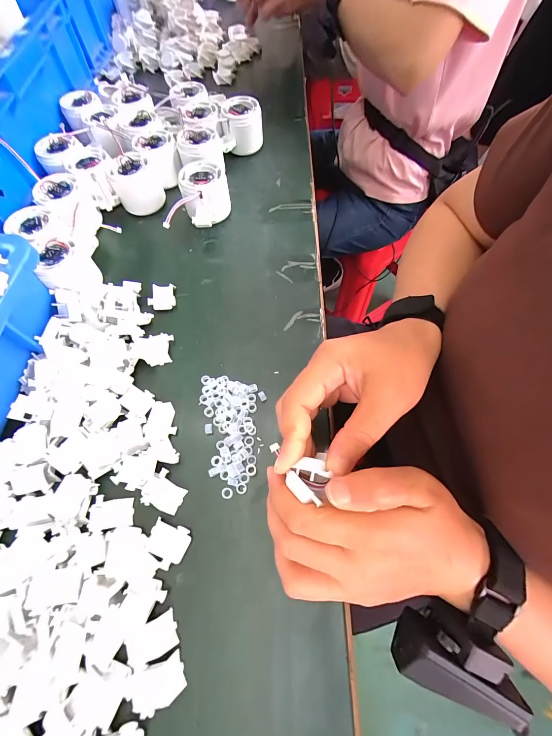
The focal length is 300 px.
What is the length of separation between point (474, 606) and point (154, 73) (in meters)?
0.888

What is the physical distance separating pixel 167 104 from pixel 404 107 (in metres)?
0.405

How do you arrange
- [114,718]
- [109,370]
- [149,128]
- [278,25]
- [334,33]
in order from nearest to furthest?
[114,718] < [109,370] < [149,128] < [334,33] < [278,25]

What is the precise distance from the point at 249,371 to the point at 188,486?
11.9cm

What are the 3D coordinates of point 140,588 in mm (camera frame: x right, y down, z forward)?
(-100, 164, 219)

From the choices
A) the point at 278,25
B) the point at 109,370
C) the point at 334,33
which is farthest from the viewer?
the point at 278,25

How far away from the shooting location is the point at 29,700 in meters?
0.189

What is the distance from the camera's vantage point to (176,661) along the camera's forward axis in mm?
205

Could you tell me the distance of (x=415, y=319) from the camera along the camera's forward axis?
227 mm

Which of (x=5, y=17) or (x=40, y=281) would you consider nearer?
(x=40, y=281)

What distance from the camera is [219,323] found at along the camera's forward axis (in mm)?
328

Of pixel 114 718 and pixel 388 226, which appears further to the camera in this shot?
pixel 388 226

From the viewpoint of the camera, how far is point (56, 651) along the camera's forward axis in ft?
0.643

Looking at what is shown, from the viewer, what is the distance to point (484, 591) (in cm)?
17.8

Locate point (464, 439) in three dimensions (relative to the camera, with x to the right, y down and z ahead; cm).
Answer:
(13.3, 5.1, 21.0)

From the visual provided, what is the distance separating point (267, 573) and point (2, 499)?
0.731ft

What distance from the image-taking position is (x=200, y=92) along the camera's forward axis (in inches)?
17.22

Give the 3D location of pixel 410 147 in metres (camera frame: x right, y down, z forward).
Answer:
(0.270, -0.444, 0.595)

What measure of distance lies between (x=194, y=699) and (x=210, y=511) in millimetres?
114

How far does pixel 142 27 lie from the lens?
0.561 metres

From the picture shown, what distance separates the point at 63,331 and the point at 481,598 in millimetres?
397

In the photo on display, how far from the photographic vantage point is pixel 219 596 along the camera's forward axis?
8.78 inches
